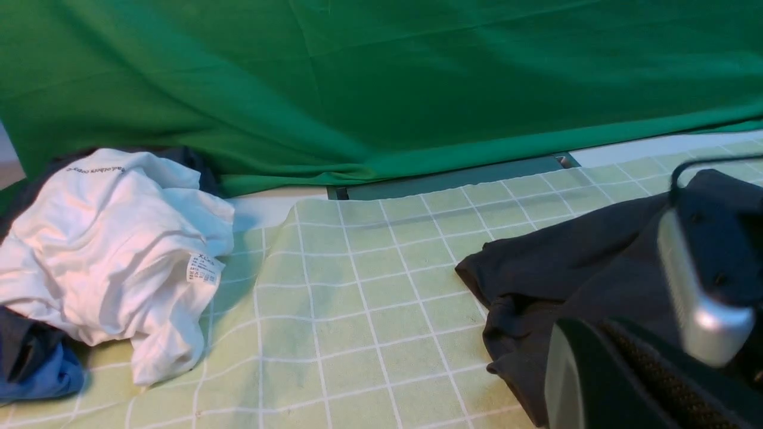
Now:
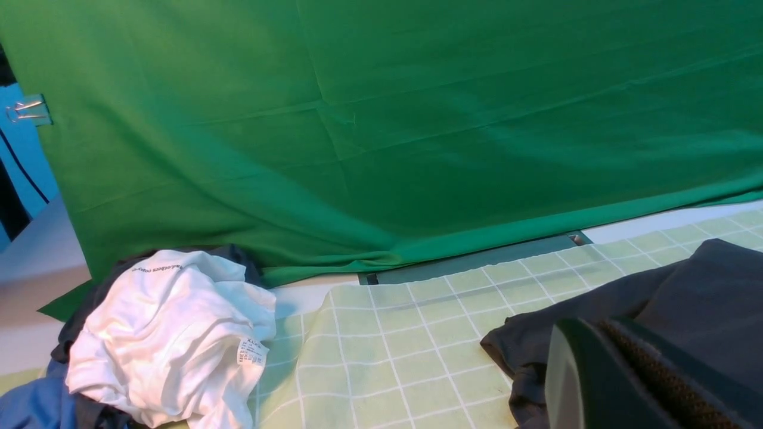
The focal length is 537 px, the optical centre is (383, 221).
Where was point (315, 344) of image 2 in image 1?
[276, 262]
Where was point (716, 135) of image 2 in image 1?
[724, 56]
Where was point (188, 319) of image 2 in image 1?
[131, 229]
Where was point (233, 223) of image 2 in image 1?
[187, 123]
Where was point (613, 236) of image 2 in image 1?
[603, 160]
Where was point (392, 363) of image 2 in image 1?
[360, 285]
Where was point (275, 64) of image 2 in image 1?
out of view
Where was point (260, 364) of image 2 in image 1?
[212, 283]
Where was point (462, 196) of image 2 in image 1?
[445, 107]
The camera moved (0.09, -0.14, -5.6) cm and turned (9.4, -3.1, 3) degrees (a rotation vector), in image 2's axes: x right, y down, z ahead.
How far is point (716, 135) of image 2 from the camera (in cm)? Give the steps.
Match in image 1: (724, 56)
Lens distortion: small
With the camera's turn undone = (724, 56) rotated by (-9.4, 3.1, -3) degrees = (745, 126)
Disparity in x = 745 − 716 = 29 px
Pixels from centre = 745 − 383 = 362 px
Depth = (focal length × move right − pixels from centre × move ahead) / disparity = (537 × 0.09 − 362 × (-5.6)) / 29 = (48.33 − (-2027.2)) / 29 = 2075.53 / 29 = 71.6 cm
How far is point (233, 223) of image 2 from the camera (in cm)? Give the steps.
Match in image 1: (187, 123)
Lens distortion: small
With the camera's turn undone = (187, 123) rotated by (-9.4, 3.1, -3) degrees = (220, 222)
Disparity in x = 220 − 233 = -13 px
Pixels from centre = 220 − 383 = -163 px
Depth = (focal length × move right − pixels from centre × move ahead) / disparity = (537 × 0.09 − (-163) × (-5.6)) / (-13) = (48.33 − 912.8) / (-13) = -864.47 / (-13) = 66.5 cm
